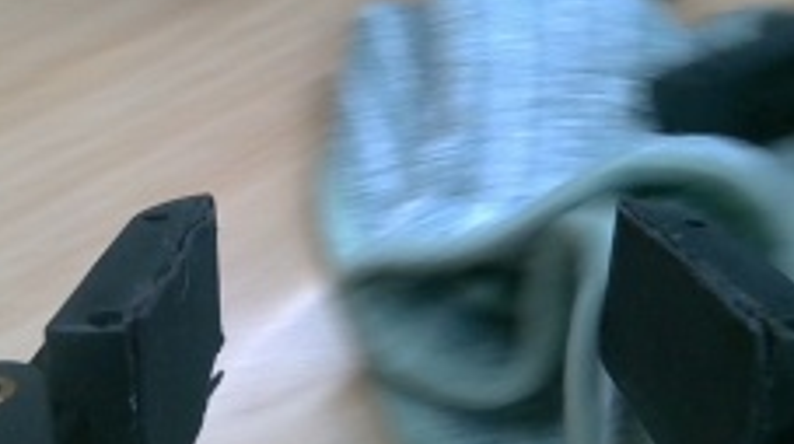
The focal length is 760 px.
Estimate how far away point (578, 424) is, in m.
0.116
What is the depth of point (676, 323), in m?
0.082
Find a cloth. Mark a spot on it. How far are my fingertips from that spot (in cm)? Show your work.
Where the fingertips would meet: at (404, 261), depth ~ 11.4 cm
Cloth: at (494, 141), depth ~ 15.6 cm
Forward = object depth - fingertip depth = 15.6 - 11.4 = 4.2 cm
Right of the fingertips ~ 2.2 cm
Down from the fingertips ~ -2.2 cm
Distance = sqrt(forward**2 + right**2 + down**2) = sqrt(4.2**2 + 2.2**2 + (-2.2)**2) = 5.2 cm
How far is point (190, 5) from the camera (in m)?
0.236
